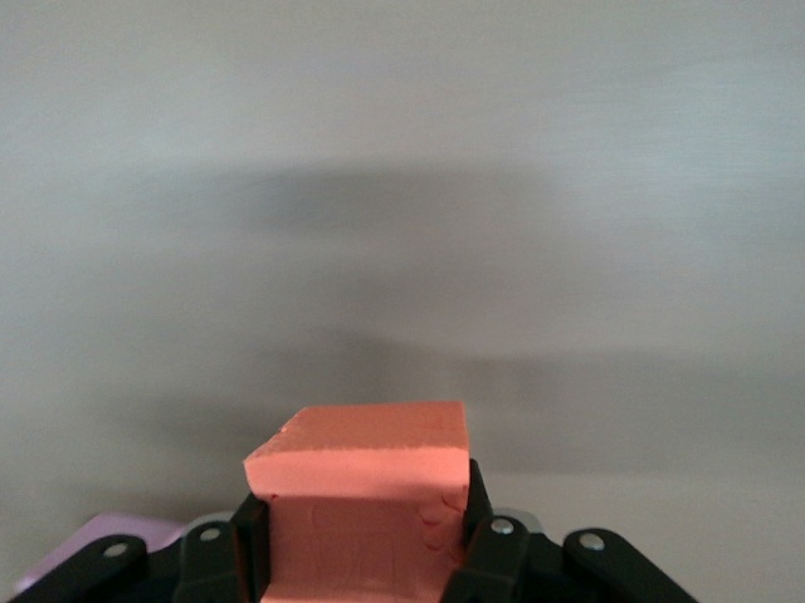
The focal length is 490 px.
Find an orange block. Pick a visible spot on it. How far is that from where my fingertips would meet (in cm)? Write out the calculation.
Where the fingertips would meet: pixel (373, 480), depth ≈ 16.4 cm
Orange block: pixel (365, 484), depth ≈ 12.7 cm
Forward = object depth − fingertip depth = 12.7 − 16.4 = -3.7 cm
Right of the fingertips ≈ 0.0 cm
Down from the fingertips ≈ -1.3 cm
Total distance = √(forward² + right² + down²) = √((-3.7)² + 0.0² + (-1.3)²) = 3.9 cm
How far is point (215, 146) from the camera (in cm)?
25.0
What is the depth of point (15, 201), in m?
0.284
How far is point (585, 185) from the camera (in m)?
0.219
